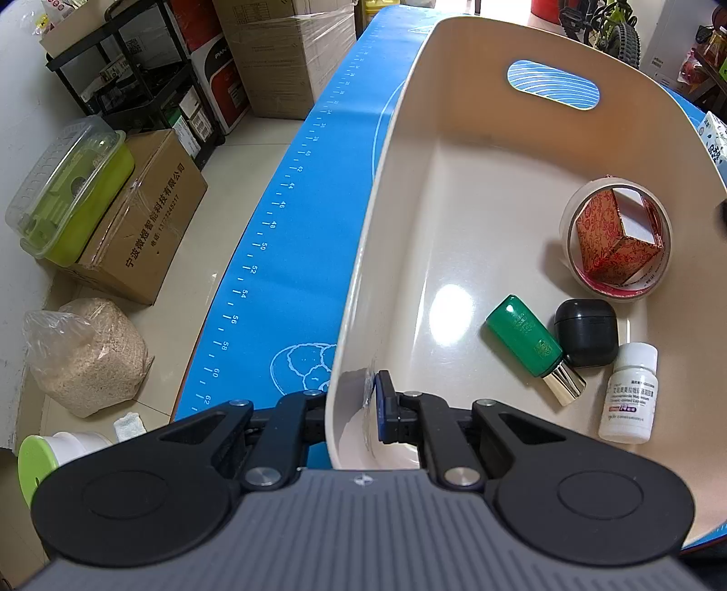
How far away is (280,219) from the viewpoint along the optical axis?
0.245 metres

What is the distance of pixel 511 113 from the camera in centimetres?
23.3

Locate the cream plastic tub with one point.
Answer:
[363, 254]

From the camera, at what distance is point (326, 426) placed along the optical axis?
0.083 meters

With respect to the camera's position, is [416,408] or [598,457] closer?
[598,457]

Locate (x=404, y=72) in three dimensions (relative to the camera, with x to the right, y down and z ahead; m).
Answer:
(0.043, -0.253, 0.317)

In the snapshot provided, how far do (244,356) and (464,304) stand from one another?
14.4 cm

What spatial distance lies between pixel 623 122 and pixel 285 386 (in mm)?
328

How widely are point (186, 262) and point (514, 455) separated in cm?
85.2

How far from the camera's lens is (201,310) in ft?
2.317

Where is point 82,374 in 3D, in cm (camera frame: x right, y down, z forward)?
(-59.3, 15.9, 51.0)

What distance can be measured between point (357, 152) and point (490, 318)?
0.572 ft

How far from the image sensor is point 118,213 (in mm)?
559

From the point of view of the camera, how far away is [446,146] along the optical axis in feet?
0.847

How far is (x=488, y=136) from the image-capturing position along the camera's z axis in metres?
0.257

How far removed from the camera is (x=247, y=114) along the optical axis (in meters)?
0.969

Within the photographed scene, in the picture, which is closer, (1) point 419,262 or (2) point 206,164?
(1) point 419,262

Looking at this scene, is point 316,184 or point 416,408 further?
point 316,184
